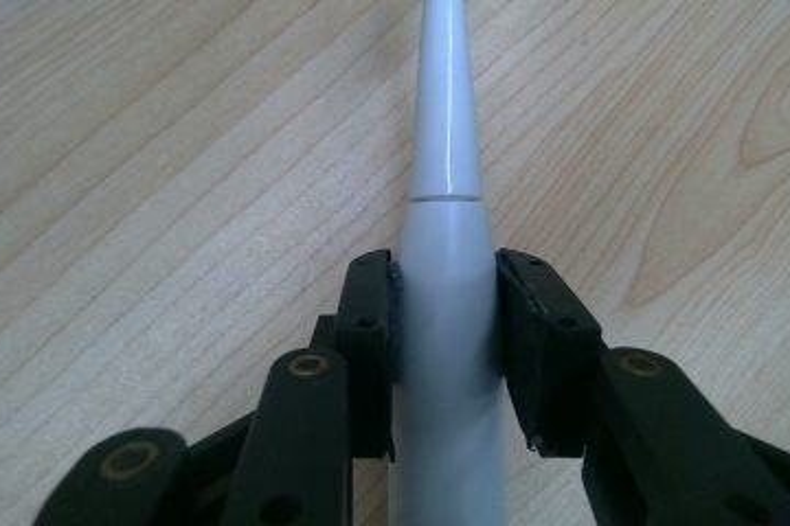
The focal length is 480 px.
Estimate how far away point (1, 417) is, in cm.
11.2
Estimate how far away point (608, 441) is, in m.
0.069
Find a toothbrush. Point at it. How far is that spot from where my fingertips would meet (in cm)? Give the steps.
Where the fingertips would meet: pixel (436, 294), depth ≈ 11.4 cm
Toothbrush: pixel (446, 288), depth ≈ 9.0 cm
Forward = object depth - fingertip depth = 9.0 - 11.4 = -2.4 cm
Right of the fingertips ≈ 0.0 cm
Down from the fingertips ≈ -0.3 cm
Straight-line distance = √(forward² + right² + down²) = √((-2.4)² + 0.0² + (-0.3)²) = 2.4 cm
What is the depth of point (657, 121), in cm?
13.9
